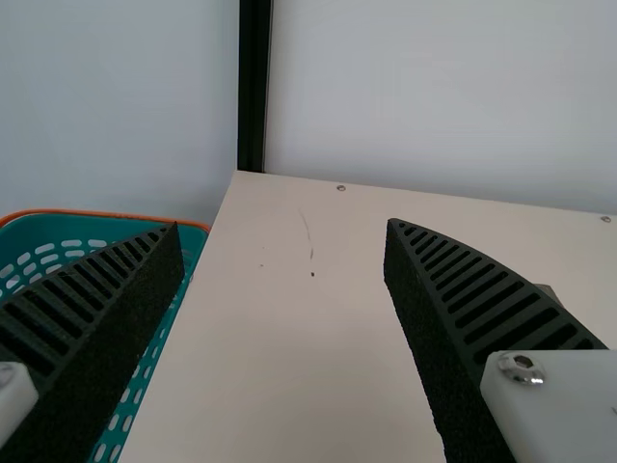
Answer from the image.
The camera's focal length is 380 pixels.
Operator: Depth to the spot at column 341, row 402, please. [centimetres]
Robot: 30.3 centimetres.
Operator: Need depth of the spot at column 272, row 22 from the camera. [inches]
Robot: Somewhere near 19.5 inches.
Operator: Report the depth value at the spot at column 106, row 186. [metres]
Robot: 0.642 metres.
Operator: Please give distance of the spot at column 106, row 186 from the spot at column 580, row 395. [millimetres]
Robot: roughly 707 millimetres
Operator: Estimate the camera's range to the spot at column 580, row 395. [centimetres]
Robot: Somewhere near 6.2 centimetres.
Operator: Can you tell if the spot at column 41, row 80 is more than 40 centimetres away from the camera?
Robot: Yes.
